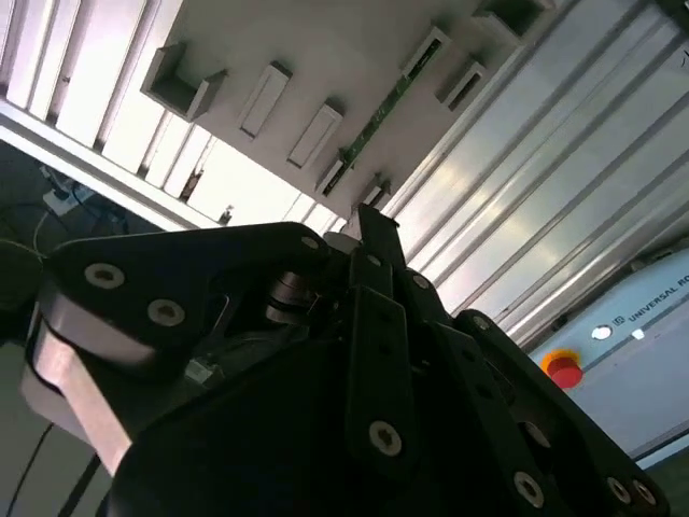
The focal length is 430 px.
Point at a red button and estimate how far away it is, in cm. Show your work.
Pixel: (565, 372)
Endpoints: (555, 359), (575, 385)
Span in the image = √((575 − 555)² + (385 − 359)²) = 33 px
Actual span ≈ 2.9 cm
Distance from the camera = focal length × actual span ÷ span in the image = 430 × 2.9 ÷ 33 = 37.8 cm
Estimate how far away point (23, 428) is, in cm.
139.1
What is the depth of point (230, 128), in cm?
33.4
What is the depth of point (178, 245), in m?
0.09
